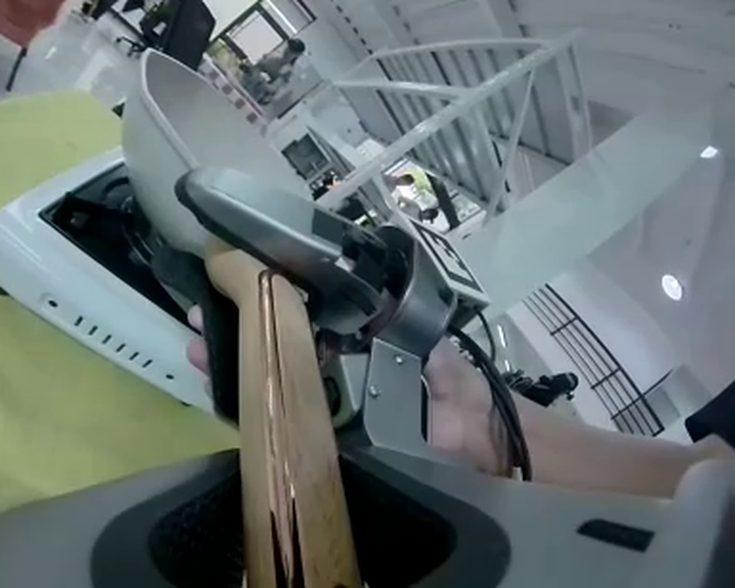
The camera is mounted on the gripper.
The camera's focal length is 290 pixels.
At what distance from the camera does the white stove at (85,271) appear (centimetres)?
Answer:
14.2cm
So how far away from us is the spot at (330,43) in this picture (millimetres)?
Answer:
3857mm
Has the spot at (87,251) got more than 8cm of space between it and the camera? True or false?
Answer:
True
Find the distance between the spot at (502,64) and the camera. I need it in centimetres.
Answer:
112.1cm
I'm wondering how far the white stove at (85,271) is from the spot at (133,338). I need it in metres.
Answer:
0.063m
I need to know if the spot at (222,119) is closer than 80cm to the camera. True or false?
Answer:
True
